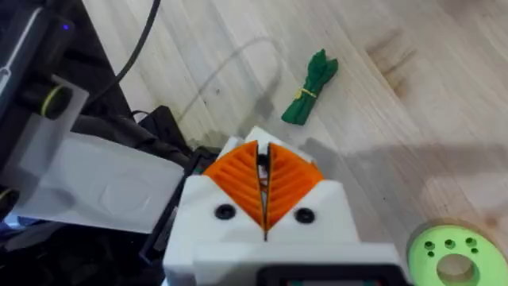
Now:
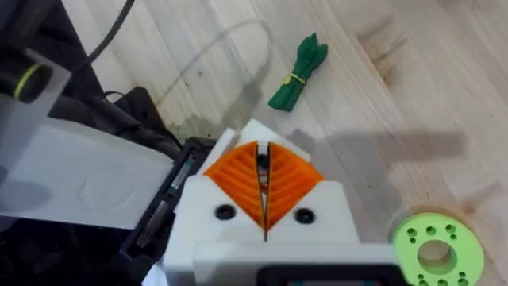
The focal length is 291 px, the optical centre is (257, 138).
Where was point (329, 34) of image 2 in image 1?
[338, 49]
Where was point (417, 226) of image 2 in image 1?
[435, 239]
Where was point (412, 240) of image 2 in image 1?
[430, 253]
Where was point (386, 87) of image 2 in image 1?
[398, 99]
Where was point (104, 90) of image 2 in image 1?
[131, 110]
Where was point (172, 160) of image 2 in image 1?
[183, 168]
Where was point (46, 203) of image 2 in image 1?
[71, 208]
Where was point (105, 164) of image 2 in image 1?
[121, 175]
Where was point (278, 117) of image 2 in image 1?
[291, 131]
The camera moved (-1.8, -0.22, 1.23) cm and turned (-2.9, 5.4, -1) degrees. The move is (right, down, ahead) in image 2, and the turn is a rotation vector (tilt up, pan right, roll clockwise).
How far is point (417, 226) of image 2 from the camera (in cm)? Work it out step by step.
Match in image 1: (435, 239)
Lens distortion: small
With the camera's turn undone = (435, 239) rotated by (2.9, -5.4, 1) degrees = (395, 221)
Disparity in x = 395 − 417 = -22 px
Pixels from centre = 395 − 257 = 138 px
Depth = (focal length × move right − pixels from centre × move ahead) ÷ disparity = (291 × (-1.8) − 138 × 1.23) ÷ (-22) = (-523.8 − 169.74) ÷ (-22) = -693.54 ÷ (-22) = 31.5 cm
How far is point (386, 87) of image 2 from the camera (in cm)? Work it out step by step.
Match in image 1: (398, 99)
Lens distortion: small
With the camera's turn undone = (398, 99) rotated by (2.9, -5.4, 1) degrees = (367, 88)
Disparity in x = 367 − 386 = -19 px
Pixels from centre = 367 − 257 = 110 px
Depth = (focal length × move right − pixels from centre × move ahead) ÷ disparity = (291 × (-1.8) − 110 × 1.23) ÷ (-19) = (-523.8 − 135.3) ÷ (-19) = -659.1 ÷ (-19) = 34.7 cm
